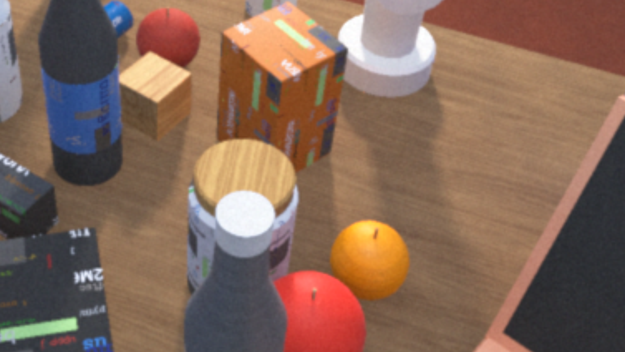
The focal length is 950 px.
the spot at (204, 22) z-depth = 0.953 meters
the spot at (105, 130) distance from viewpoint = 0.752 meters
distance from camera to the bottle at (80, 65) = 0.692 meters
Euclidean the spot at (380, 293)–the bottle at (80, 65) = 0.280 meters
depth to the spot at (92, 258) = 0.696 meters
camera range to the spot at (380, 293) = 0.717 meters
